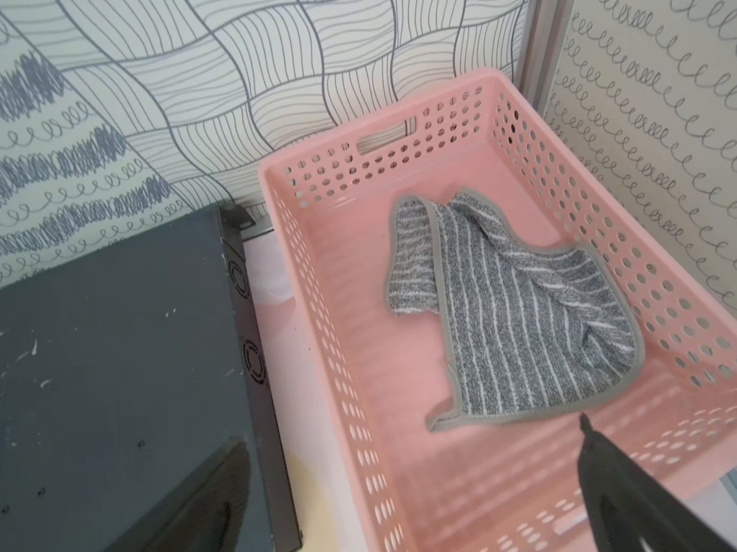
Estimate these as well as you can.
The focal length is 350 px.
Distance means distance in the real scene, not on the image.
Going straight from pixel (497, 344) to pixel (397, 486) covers 13.0 cm.
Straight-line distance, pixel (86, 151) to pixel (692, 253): 52.7 cm.
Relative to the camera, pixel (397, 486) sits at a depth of 27.2 cm.
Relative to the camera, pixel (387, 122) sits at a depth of 34.1 cm.
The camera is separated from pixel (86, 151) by 32.9 cm.
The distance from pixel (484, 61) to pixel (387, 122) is 12.7 cm.
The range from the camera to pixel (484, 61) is 35.1 cm.
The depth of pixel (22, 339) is 34.9 cm.
